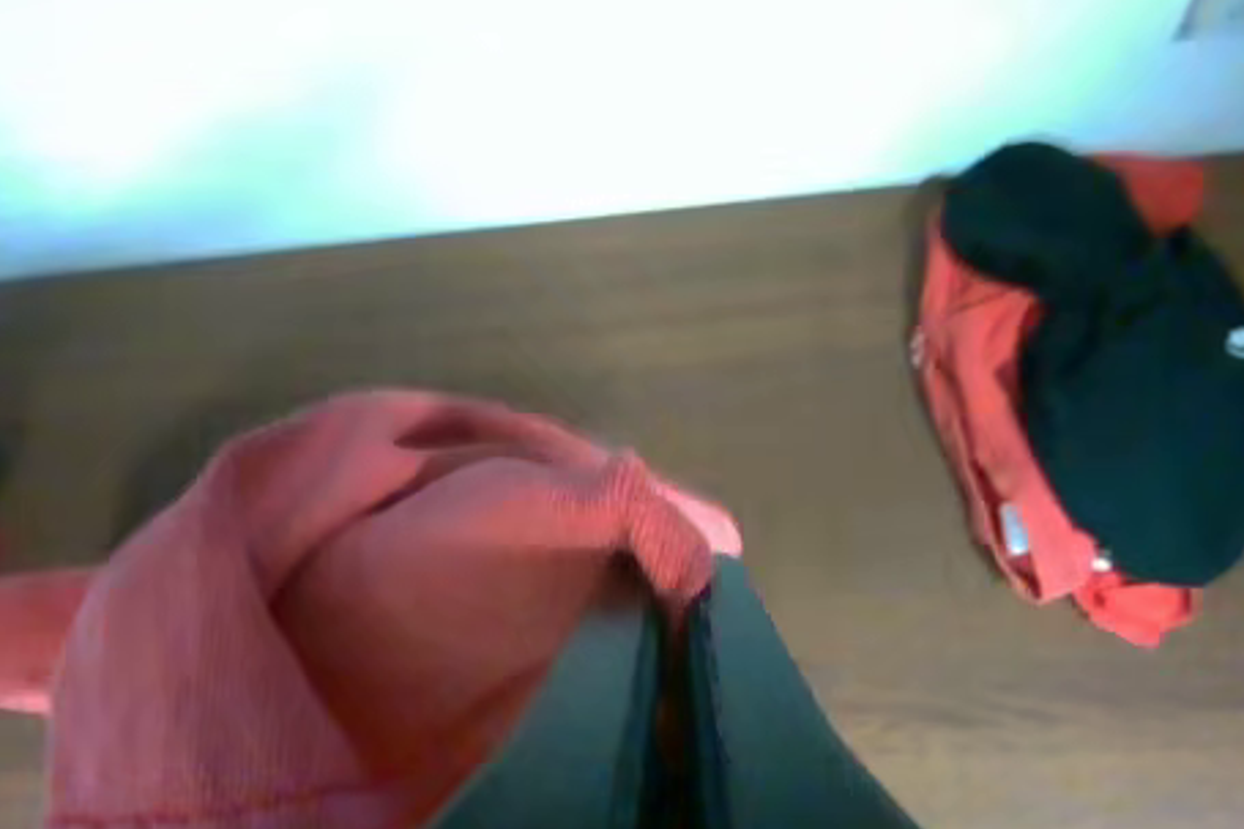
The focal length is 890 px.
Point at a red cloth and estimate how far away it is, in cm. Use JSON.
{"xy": [980, 313], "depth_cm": 63.0}
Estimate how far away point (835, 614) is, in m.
0.585
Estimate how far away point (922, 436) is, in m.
0.635
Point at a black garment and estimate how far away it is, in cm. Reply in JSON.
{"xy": [1144, 357], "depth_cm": 56.4}
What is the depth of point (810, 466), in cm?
63.5
